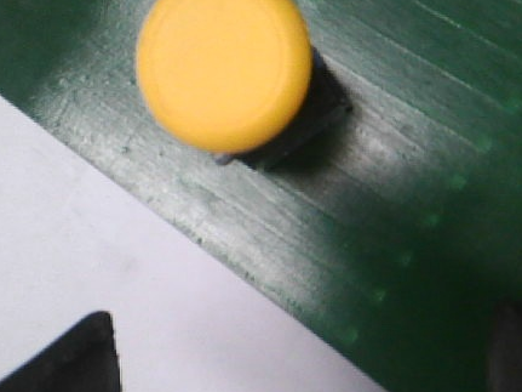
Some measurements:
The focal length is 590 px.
### What left-right and up-down translation of the end effector aligns it with the yellow button, leaving depth alone? Measure in mm.
Left by 16 mm; up by 57 mm.

